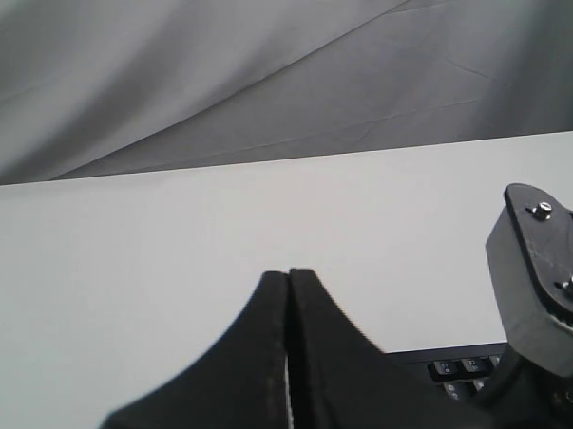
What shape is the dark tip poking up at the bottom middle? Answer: Pointed, like a triangle
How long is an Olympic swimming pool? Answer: 50 metres
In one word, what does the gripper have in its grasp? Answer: Nothing
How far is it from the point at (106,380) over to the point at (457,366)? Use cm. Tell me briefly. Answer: approx 24.5 cm
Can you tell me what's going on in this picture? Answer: Dark gripper parts reach in over a mostly bare white surface, with a black object with small key-like squares at the lower right and a grey, fabric-like backdrop behind.
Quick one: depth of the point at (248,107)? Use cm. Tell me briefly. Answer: I'd say 100.1 cm.
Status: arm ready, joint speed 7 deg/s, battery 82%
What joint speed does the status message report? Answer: 7 deg/s
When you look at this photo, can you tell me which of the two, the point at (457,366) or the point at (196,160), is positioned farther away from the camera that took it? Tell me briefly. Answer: The farther one is the point at (196,160).
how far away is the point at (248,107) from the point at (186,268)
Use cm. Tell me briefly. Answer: Looks like 61.9 cm.
